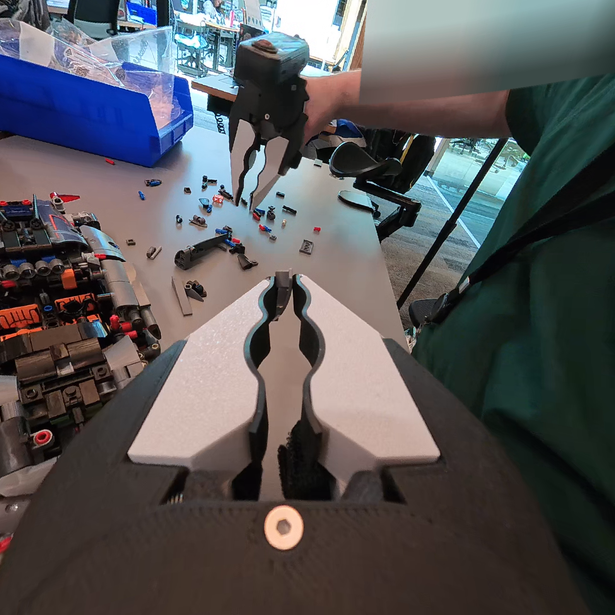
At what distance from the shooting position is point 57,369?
0.169m

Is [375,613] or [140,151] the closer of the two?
[375,613]

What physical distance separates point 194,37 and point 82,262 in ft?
21.557

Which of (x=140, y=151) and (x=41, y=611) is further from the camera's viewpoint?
(x=140, y=151)

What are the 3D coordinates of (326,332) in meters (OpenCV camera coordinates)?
(0.006, 0.008, 0.098)

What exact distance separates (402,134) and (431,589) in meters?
2.241

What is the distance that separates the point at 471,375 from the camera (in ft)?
0.872

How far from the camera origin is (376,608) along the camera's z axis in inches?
1.63

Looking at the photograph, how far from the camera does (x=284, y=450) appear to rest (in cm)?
20.8

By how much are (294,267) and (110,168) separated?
322 mm

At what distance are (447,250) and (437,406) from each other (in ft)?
8.995

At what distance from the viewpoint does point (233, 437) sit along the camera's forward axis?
6.6 centimetres

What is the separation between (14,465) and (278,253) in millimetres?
319

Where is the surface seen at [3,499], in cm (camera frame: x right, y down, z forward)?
(-13.2, 8.3, 12.4)

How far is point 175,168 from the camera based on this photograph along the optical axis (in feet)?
1.680

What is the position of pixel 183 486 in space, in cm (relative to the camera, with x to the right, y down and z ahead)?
(-2.4, 3.5, 5.8)

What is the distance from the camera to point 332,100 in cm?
41.1

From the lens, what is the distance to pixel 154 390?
2.95 inches

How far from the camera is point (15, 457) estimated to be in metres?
0.129

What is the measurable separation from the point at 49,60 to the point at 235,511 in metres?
0.605

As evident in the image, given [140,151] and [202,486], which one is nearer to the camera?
[202,486]

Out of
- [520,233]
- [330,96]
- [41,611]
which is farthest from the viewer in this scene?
[330,96]

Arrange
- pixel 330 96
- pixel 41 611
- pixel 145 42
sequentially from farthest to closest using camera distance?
1. pixel 145 42
2. pixel 330 96
3. pixel 41 611
